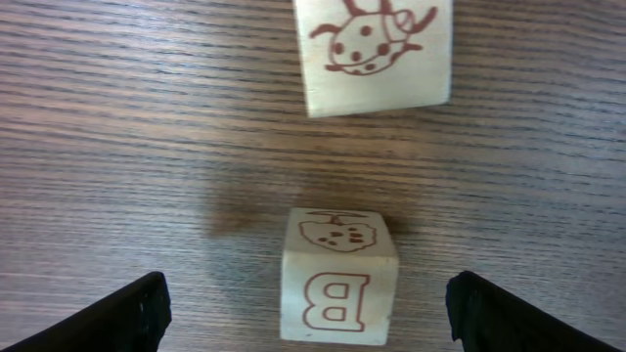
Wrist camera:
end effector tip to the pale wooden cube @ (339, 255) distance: 2 centimeters
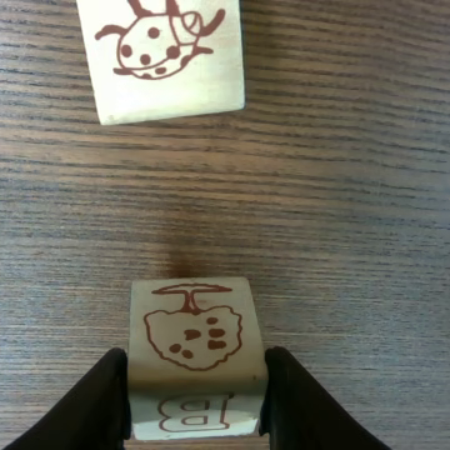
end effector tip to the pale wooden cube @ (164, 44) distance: 7 centimeters
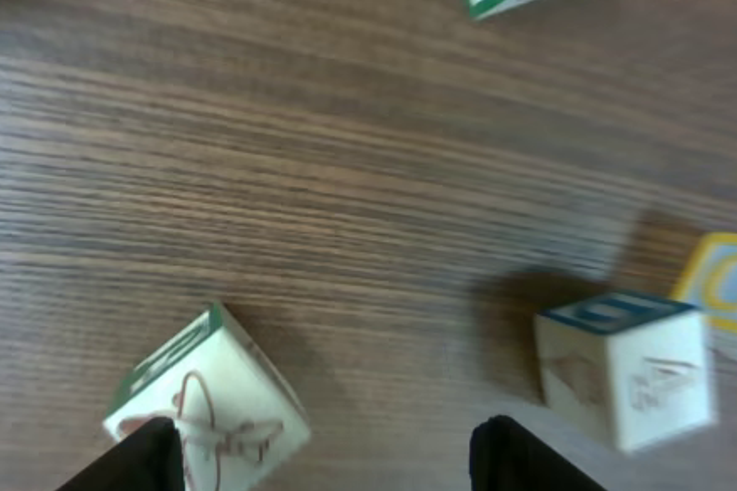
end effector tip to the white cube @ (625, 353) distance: 8 centimeters
